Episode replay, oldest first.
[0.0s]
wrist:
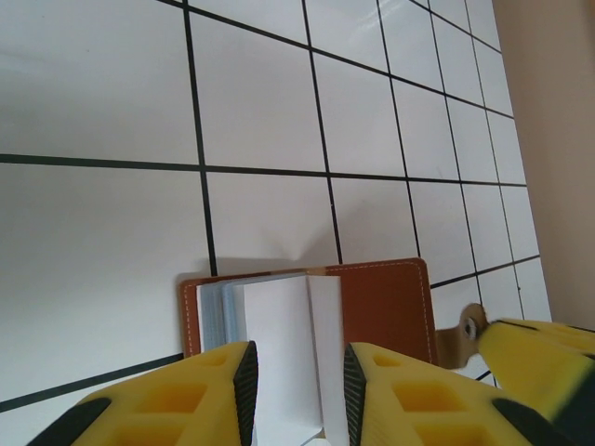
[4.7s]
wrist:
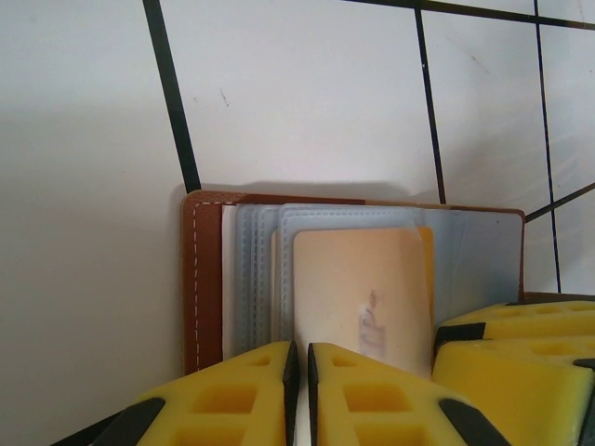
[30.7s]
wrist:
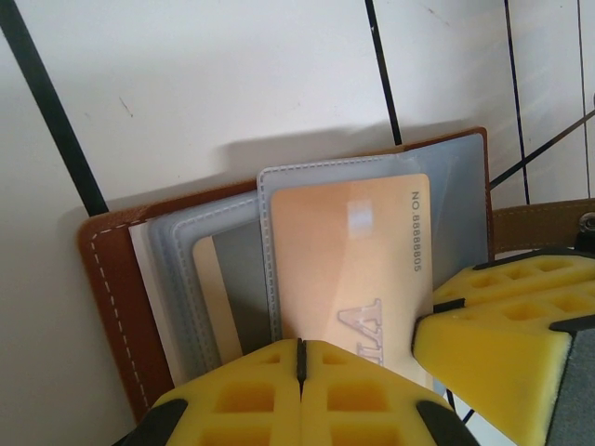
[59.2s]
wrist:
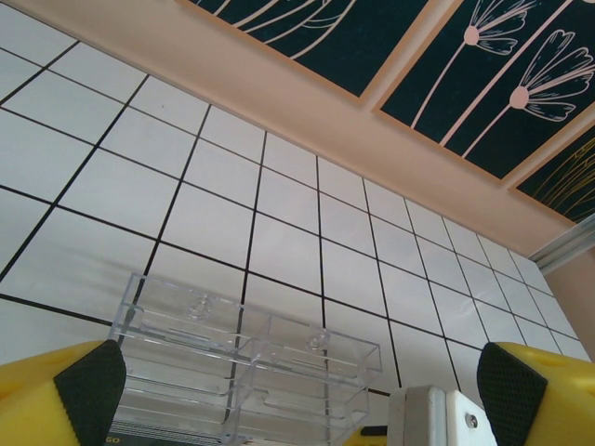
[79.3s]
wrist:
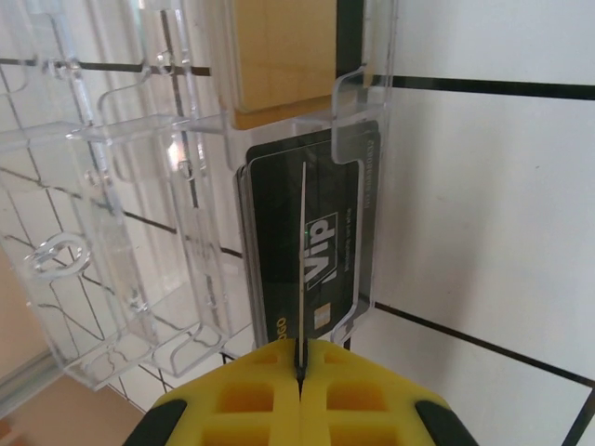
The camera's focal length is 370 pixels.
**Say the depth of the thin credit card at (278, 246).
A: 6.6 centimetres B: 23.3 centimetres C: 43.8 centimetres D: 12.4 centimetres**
D

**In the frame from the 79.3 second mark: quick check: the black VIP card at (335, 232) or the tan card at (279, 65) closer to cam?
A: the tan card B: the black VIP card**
A

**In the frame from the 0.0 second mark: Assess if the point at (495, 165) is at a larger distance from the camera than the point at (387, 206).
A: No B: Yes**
B

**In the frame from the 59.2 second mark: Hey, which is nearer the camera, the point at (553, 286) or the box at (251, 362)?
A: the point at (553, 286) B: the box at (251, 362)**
B

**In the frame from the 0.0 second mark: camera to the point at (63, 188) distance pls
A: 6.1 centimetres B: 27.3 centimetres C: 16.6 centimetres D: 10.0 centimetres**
C

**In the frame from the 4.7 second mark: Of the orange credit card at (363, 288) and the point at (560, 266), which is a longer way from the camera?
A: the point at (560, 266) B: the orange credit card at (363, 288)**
A

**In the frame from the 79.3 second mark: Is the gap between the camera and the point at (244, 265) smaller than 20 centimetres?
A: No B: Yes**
B

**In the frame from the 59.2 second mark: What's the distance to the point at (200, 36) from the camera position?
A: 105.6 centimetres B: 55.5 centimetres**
B

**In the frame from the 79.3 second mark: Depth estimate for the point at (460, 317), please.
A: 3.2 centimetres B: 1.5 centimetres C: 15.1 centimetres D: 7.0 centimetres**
C

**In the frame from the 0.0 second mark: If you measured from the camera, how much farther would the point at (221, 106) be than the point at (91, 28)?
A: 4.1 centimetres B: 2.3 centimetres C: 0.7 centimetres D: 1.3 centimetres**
A

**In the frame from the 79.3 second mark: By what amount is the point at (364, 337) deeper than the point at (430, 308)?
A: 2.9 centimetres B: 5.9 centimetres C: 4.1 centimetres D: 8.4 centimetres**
A

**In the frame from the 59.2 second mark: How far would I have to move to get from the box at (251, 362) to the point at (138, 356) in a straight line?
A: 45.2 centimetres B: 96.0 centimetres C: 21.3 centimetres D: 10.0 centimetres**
D

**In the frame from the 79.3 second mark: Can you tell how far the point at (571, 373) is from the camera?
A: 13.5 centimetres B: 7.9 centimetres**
A

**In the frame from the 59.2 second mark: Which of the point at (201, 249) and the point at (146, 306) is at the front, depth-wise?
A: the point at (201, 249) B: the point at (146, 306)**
B

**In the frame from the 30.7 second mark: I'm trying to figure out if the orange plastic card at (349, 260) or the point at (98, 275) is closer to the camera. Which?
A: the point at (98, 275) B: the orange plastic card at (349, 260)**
A

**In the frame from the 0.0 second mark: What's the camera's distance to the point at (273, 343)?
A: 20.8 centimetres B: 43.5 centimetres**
A

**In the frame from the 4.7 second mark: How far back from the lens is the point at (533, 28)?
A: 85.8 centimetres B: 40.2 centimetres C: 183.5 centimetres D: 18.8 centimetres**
D

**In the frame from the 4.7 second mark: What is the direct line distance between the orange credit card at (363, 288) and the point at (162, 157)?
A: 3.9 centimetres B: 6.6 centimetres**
B

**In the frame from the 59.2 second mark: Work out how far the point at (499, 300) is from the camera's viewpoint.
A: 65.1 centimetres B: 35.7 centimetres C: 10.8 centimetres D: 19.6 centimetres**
A

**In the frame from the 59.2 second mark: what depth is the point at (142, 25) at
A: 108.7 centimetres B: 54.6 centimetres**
B

